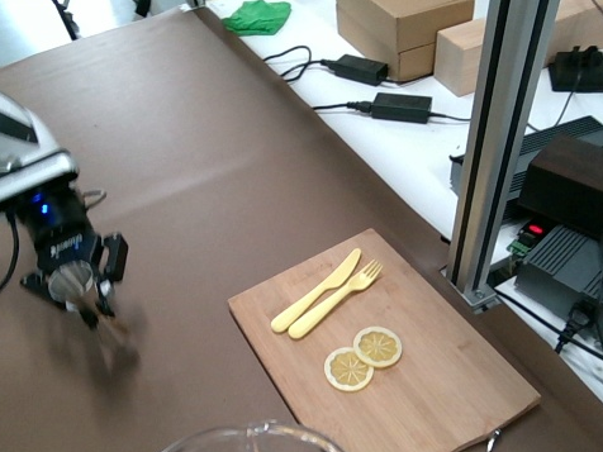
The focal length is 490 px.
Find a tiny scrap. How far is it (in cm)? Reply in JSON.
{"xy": [260, 18], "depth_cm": 123.1}
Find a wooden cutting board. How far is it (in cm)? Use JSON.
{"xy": [426, 407], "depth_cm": 54.4}
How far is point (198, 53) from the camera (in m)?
1.17
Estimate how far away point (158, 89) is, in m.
1.09
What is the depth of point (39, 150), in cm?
52.3
